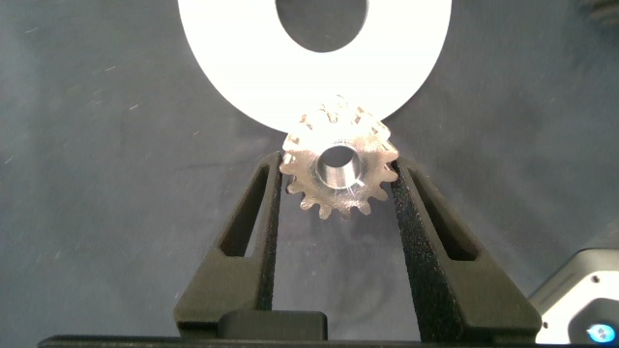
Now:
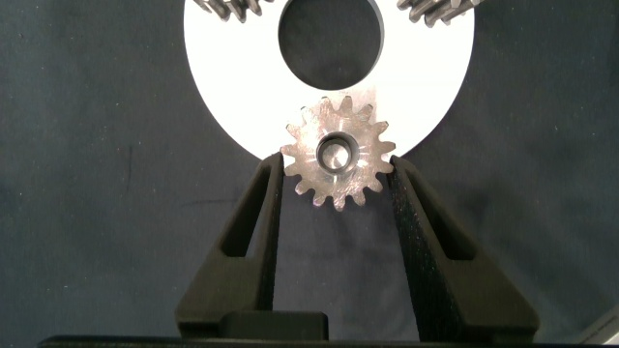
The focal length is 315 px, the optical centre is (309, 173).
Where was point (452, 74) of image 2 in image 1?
[430, 42]
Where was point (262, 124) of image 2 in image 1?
[255, 87]
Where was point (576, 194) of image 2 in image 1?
[538, 155]
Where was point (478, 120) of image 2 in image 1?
[453, 86]
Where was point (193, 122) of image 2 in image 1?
[187, 86]
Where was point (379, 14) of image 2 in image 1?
out of view
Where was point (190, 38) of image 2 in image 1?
[184, 2]
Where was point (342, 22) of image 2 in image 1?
out of view
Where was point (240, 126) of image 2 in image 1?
[234, 89]
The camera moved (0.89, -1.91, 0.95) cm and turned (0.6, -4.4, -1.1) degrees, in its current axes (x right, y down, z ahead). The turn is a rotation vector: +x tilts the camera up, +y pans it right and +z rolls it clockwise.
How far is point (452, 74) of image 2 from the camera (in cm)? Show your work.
Same point in image 1: (430, 42)
Lens distortion: small
Corrected for the turn = (430, 42) rotated by (-0.6, 4.4, 1.1) degrees = (461, 44)
Parallax in y = 44 - 74 = -30 px
Pixels from centre = 44 - 173 = -129 px
Depth = (focal length * move down - pixels from centre * move ahead) / parallax = (315 * (-1.91) - (-129) * 0.95) / (-30) = (-601.65 - (-122.55)) / (-30) = -479.1 / (-30) = 16.0 cm
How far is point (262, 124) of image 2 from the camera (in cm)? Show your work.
Same point in image 1: (255, 87)
Lens distortion: small
Corrected for the turn = (255, 87) rotated by (-0.6, 4.4, 1.1) degrees = (281, 91)
Parallax in y = 91 - 124 = -33 px
Pixels from centre = 91 - 173 = -82 px
Depth = (focal length * move down - pixels from centre * move ahead) / parallax = (315 * (-1.91) - (-82) * 0.95) / (-33) = (-601.65 - (-77.9)) / (-33) = -523.75 / (-33) = 15.9 cm
